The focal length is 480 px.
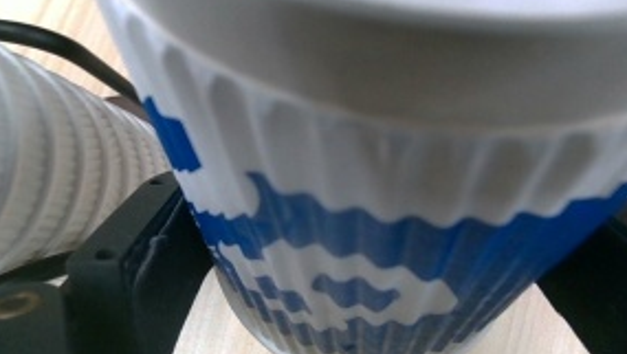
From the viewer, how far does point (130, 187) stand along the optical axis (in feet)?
0.59

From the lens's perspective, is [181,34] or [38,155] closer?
[181,34]

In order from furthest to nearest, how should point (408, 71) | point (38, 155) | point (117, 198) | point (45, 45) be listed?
point (117, 198), point (45, 45), point (38, 155), point (408, 71)

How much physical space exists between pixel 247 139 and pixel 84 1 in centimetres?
28.7

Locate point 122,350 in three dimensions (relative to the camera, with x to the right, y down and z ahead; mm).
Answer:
(-29, 26, 72)

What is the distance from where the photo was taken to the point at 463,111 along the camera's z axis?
4.2 cm

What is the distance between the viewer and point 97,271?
0.223 feet

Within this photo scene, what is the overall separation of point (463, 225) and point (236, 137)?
1.03 inches

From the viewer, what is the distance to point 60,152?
0.447 feet

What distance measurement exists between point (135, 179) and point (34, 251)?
52mm

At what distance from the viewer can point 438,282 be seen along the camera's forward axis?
6.3 cm

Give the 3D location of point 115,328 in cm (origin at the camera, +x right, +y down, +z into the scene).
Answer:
(-2.9, 2.2, 7.1)

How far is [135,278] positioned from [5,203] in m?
0.07

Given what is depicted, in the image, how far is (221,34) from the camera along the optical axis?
1.75 inches

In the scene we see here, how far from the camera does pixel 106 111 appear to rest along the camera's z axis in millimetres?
176

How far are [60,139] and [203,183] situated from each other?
97 millimetres

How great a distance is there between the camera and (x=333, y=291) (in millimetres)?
67

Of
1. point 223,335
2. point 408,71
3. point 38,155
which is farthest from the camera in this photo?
point 223,335

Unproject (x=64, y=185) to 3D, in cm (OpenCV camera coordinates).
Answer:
(-7.2, 0.2, 13.9)

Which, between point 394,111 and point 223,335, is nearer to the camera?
point 394,111

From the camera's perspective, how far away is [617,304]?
6.7 cm

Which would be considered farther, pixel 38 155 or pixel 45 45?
pixel 45 45

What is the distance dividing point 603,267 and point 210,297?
217 millimetres
